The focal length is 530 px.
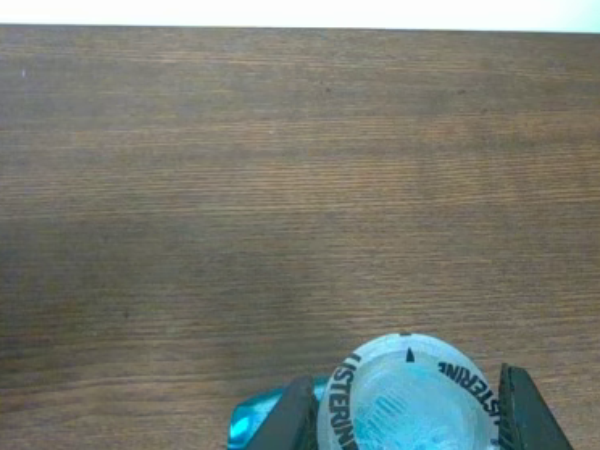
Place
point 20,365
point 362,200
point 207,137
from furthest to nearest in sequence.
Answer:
point 207,137, point 362,200, point 20,365

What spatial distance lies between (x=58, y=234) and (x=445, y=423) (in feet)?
0.893

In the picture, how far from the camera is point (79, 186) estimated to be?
0.316 metres

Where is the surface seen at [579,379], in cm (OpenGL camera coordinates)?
(14.6, -8.1, -25.6)

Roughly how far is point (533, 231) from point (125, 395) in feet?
0.772

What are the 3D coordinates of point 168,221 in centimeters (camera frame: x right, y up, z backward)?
(-7.1, 0.2, -30.4)

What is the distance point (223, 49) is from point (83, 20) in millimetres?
95

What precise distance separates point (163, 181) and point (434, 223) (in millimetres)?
159

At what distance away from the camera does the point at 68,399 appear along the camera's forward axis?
0.861ft

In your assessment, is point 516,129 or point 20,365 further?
point 516,129

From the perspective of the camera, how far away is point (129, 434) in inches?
9.99

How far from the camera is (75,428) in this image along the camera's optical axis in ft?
0.840

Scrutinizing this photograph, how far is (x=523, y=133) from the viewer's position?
1.082 feet

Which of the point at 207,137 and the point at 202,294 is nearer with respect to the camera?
the point at 202,294

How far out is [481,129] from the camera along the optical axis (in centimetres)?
33.2

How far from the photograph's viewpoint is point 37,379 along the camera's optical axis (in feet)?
0.876

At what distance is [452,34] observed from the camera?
14.64 inches
